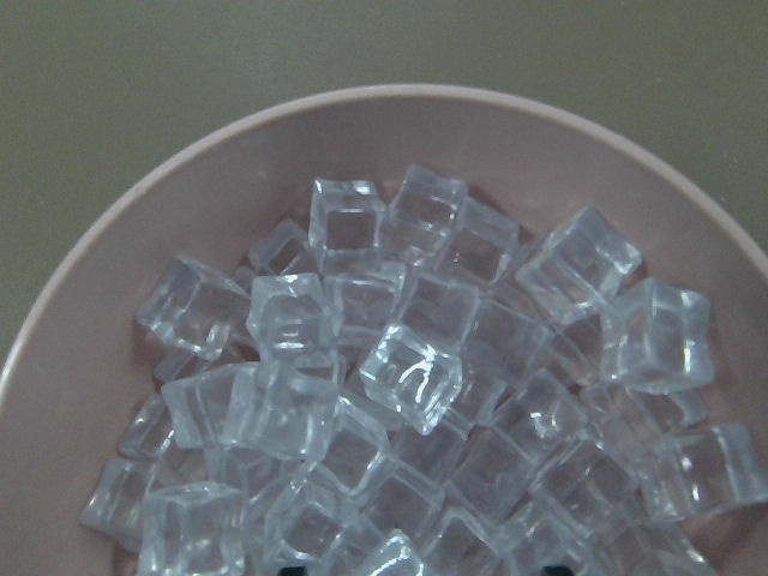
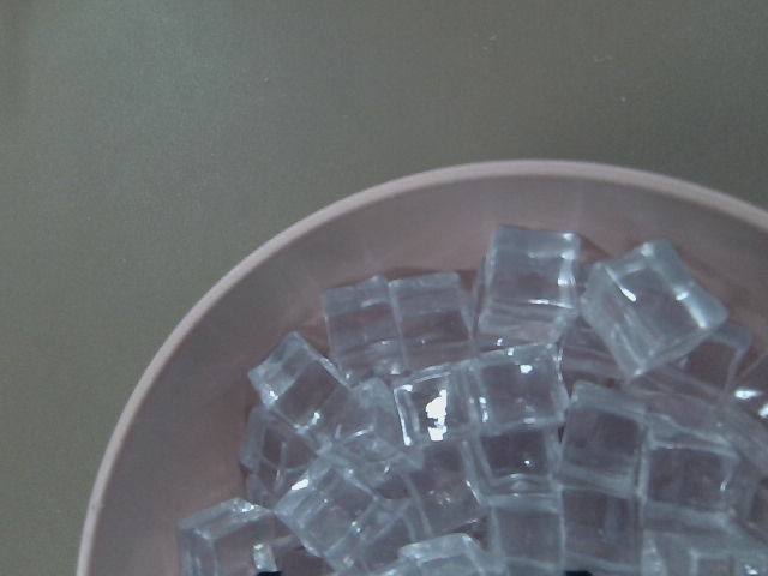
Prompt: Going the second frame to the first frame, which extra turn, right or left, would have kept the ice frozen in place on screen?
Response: Left.

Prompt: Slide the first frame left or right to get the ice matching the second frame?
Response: Right.

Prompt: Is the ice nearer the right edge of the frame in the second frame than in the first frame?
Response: Yes.

